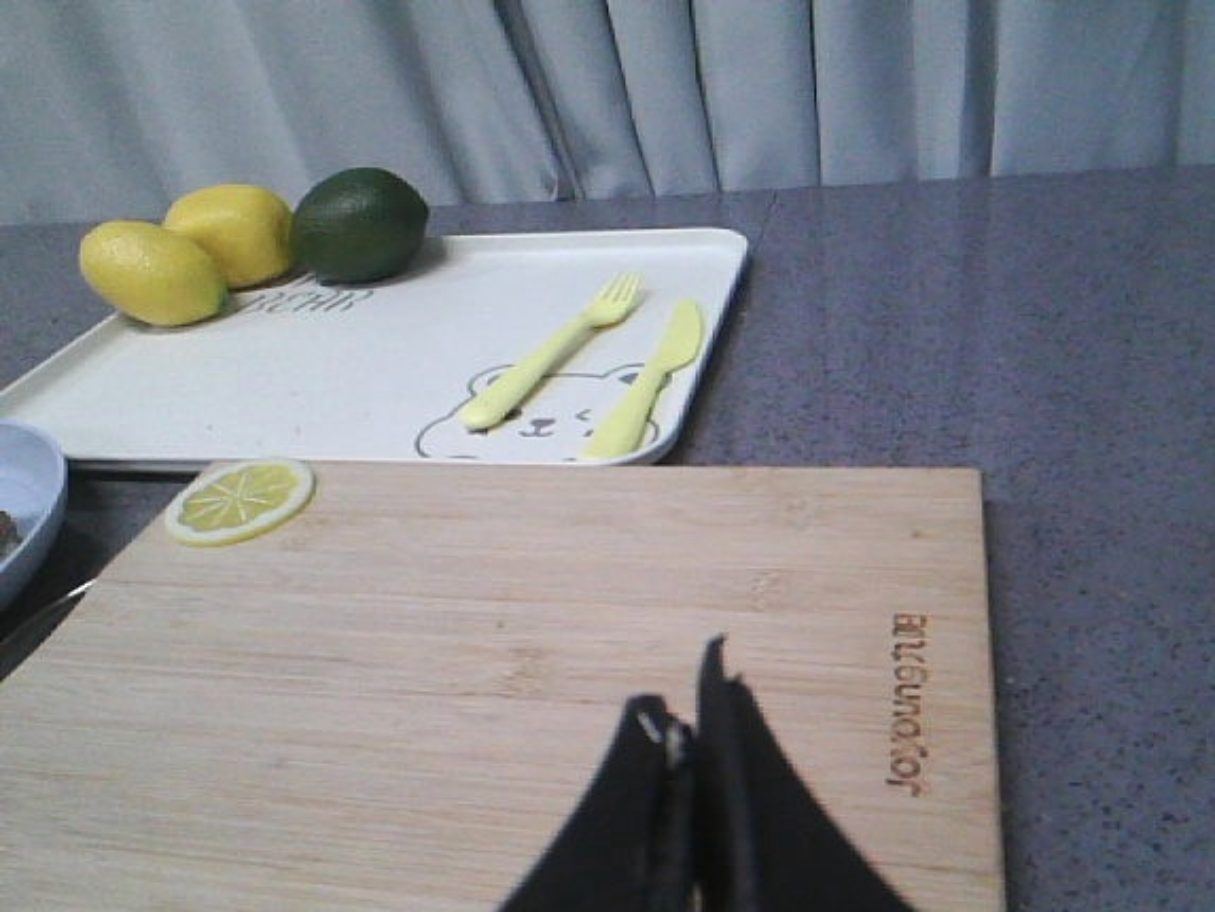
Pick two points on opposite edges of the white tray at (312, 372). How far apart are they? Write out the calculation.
Real size ≈ 37.3 cm
Edge pixels: (55, 355), (710, 345)
Apparent size = sqrt((710 - 55)^2 + (355 - 345)^2) = 655 px
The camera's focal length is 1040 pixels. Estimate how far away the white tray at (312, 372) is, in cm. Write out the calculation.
Depth = focal length * real size / apparent size = 1040 * 37.3 / 655 = 59.2 cm
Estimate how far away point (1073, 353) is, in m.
0.492
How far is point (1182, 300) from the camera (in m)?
0.522
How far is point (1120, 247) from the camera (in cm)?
58.3
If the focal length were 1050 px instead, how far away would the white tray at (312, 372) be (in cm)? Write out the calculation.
Depth = focal length * real size / apparent size = 1050 * 37.3 / 655 = 59.8 cm
